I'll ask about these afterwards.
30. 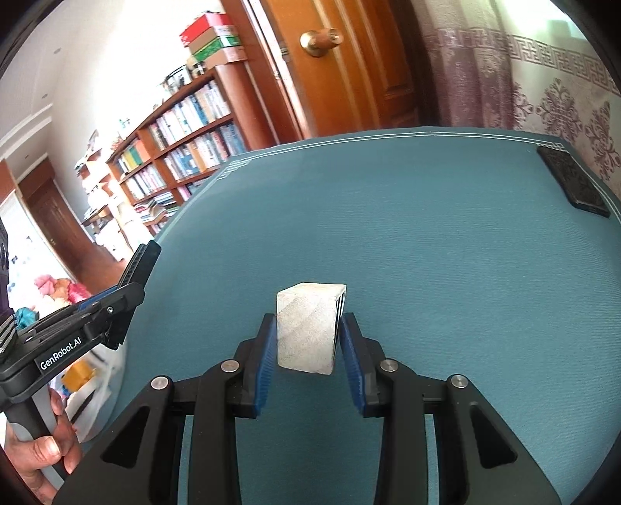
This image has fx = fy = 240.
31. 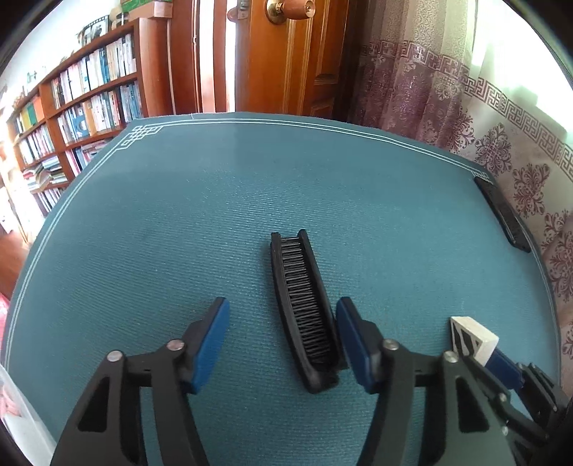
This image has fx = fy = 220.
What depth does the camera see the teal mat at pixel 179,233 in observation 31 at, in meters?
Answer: 0.162
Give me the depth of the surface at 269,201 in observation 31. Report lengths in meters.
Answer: 0.189
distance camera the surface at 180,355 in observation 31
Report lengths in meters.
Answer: 0.068
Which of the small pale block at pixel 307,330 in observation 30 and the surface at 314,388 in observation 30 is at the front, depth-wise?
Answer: small pale block at pixel 307,330 in observation 30
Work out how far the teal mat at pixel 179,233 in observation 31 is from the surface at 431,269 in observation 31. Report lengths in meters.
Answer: 0.211
